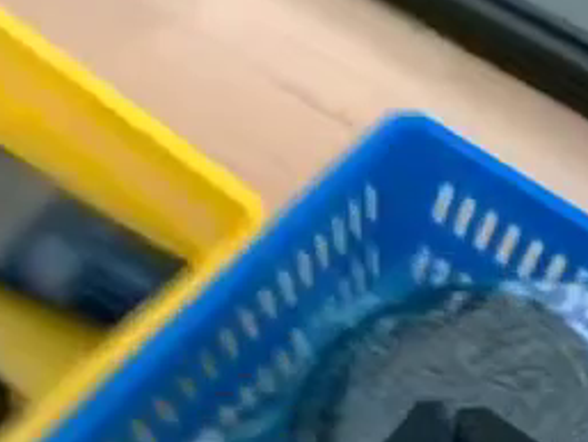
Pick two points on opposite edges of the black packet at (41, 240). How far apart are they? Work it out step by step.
True span ≈ 3.5 cm
Edge pixels: (13, 286), (70, 195)
Apparent span = √((70 - 13)² + (286 - 195)²) = 107 px
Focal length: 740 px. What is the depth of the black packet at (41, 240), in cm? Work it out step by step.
Distance = focal length · true span / apparent span = 740 · 3.5 / 107 = 24.2 cm
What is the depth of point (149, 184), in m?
0.216
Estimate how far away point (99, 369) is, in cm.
16.2
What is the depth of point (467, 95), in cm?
31.6
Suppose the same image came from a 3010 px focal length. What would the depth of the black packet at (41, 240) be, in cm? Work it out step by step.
Distance = focal length · true span / apparent span = 3010 · 3.5 / 107 = 98.5 cm
